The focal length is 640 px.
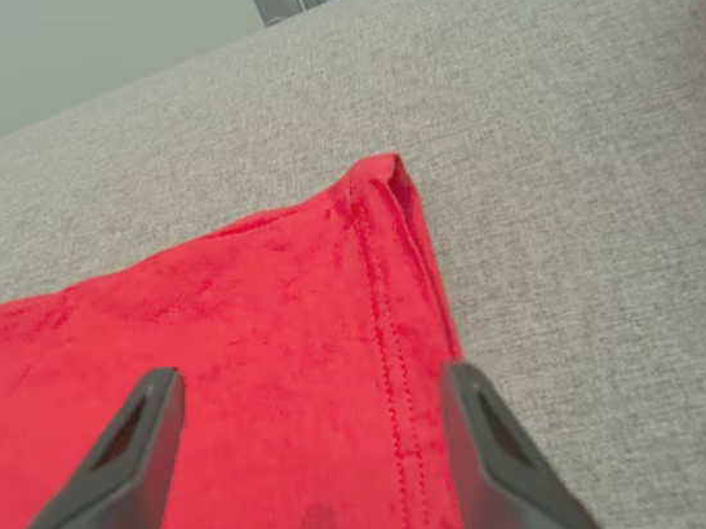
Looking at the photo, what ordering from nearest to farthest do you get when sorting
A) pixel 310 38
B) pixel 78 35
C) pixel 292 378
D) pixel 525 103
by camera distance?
pixel 292 378, pixel 525 103, pixel 310 38, pixel 78 35

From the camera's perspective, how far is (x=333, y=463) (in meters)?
0.14

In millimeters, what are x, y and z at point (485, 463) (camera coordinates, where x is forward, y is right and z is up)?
(81, 17, -26)

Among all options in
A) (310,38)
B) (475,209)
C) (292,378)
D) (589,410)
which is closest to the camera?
(589,410)

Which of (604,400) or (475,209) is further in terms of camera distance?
(475,209)

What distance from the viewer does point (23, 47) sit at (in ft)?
2.02

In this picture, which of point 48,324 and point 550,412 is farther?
point 48,324

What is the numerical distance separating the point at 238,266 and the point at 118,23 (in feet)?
1.68

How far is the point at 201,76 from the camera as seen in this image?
0.31m

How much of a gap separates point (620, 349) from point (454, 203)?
0.211ft

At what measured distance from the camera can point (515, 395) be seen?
0.15 meters

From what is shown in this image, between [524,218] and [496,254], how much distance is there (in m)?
0.01

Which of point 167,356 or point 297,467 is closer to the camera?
point 297,467

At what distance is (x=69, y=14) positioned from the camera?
599mm

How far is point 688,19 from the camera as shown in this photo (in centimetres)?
21.4

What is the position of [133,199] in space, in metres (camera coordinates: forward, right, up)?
(0.247, -0.086, 0.026)

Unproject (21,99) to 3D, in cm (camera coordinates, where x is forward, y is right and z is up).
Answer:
(65.5, -34.9, 17.4)

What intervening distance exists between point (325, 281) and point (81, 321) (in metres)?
0.09

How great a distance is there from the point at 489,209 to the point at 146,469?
130 mm

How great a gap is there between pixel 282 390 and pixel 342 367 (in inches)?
0.66

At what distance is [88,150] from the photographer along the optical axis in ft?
0.97

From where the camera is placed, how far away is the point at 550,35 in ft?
0.76

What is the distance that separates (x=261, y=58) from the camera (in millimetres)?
304
